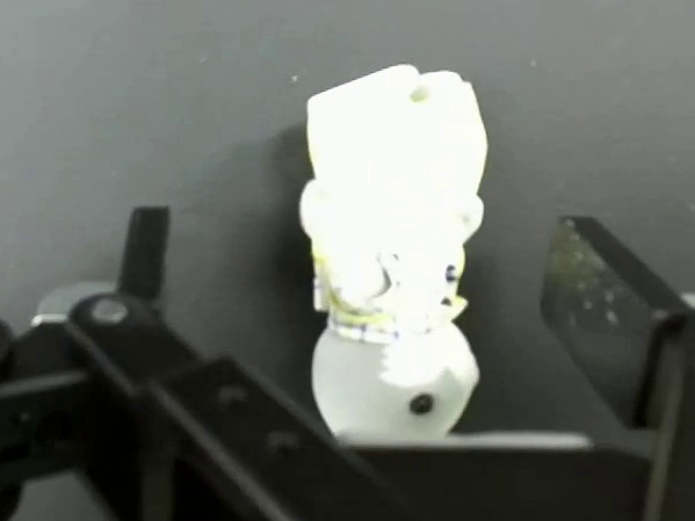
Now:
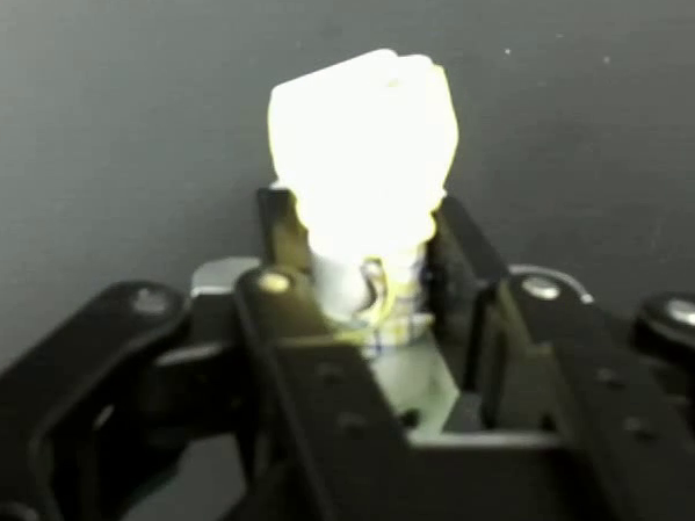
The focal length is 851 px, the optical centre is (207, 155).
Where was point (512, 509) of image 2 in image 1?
on the gripper
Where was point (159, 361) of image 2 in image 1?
on the gripper
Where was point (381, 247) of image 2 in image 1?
moved
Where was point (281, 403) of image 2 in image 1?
on the gripper
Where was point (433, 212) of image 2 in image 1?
moved
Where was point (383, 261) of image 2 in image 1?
moved
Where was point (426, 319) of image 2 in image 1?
moved
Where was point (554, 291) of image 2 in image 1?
on the gripper
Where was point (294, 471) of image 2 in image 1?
on the gripper
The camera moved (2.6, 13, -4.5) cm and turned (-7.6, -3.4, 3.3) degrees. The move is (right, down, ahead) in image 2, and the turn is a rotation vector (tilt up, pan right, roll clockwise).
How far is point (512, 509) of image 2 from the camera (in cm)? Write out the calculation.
In image 1: it moves with the camera, so can't triangulate
Depth: about 8.7 cm
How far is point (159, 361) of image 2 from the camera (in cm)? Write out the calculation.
In image 1: it moves with the camera, so can't triangulate
Depth: about 11.5 cm
